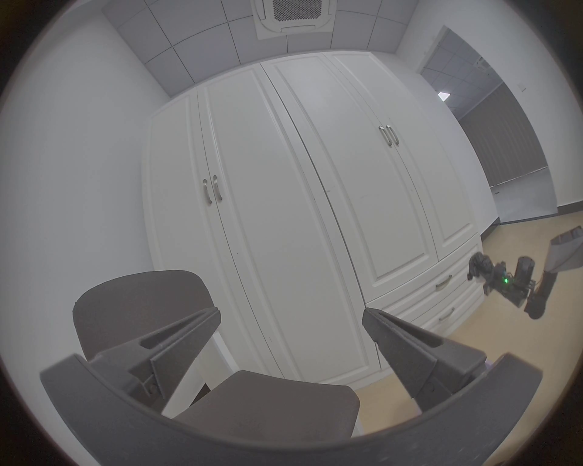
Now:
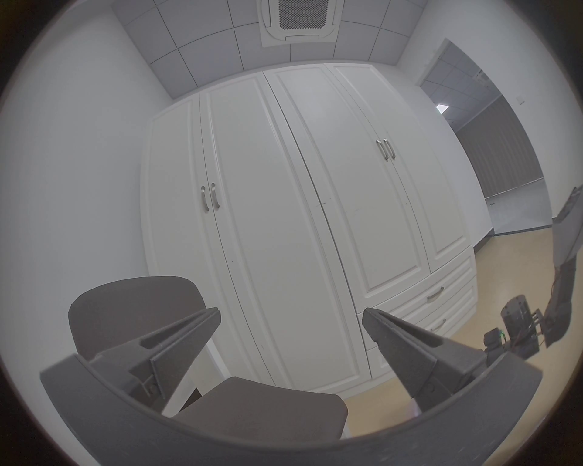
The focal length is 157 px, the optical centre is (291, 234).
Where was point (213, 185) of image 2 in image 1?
[215, 177]
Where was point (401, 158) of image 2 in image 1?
[405, 145]
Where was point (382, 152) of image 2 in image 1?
[385, 138]
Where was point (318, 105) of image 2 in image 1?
[318, 93]
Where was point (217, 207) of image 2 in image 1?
[220, 200]
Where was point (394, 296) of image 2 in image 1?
[402, 284]
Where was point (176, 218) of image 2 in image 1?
[179, 213]
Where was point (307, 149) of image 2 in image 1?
[309, 137]
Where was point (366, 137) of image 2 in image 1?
[369, 124]
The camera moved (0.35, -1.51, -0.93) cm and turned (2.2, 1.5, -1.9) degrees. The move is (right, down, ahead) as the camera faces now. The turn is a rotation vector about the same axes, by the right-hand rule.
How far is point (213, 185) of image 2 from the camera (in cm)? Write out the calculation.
Same point in image 1: (215, 177)
Lens distortion: too large to triangulate
Depth by eye ≈ 57.6 cm
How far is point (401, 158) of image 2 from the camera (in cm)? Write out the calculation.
Same point in image 1: (405, 145)
Lens distortion: too large to triangulate
Depth by eye ≈ 60.5 cm
